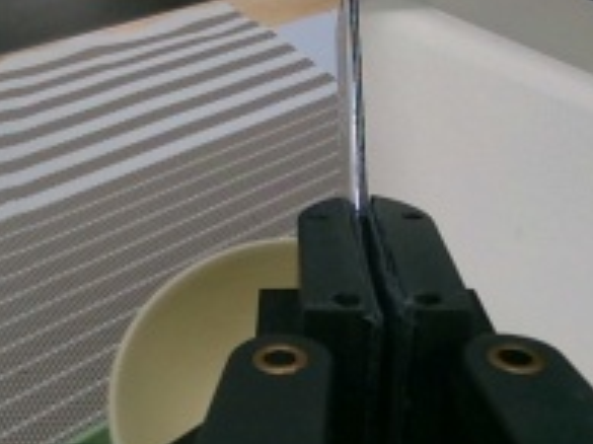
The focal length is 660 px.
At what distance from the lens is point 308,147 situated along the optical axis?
0.40 m

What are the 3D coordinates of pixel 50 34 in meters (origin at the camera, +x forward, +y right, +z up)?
(1.625, -0.610, 0.465)

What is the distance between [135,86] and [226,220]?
0.14m

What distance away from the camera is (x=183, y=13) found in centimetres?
51.0

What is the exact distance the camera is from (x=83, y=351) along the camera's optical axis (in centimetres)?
28.3

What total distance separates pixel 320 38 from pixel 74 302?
0.953 ft

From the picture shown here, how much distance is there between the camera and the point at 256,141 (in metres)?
0.40

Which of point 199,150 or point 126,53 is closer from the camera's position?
point 199,150

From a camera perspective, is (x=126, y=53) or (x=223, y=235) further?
(x=126, y=53)

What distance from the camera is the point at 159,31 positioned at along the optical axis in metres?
0.49

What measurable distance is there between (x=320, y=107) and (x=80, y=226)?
17.5 centimetres

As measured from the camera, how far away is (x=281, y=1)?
0.58m

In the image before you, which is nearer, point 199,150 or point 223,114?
point 199,150

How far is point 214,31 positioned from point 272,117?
0.12 m

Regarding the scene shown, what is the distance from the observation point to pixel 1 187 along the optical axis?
352 mm

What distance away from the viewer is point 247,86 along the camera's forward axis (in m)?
0.44

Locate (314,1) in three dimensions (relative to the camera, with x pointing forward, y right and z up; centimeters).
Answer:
(58.3, 1.6, 19.6)
